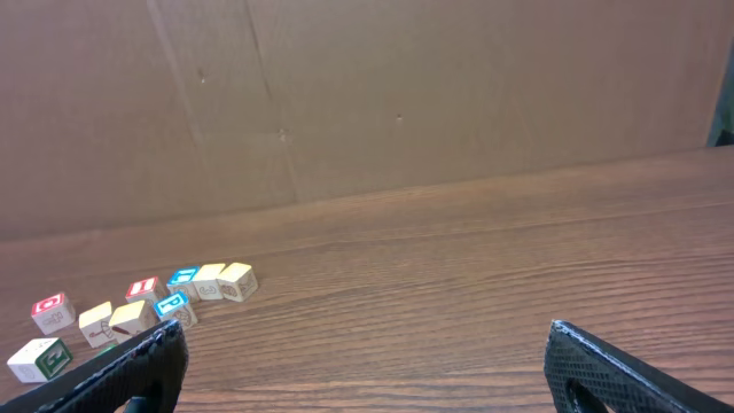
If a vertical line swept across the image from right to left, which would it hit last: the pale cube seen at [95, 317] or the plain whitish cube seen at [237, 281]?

The pale cube

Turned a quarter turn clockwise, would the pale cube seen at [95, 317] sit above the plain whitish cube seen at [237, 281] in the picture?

Yes

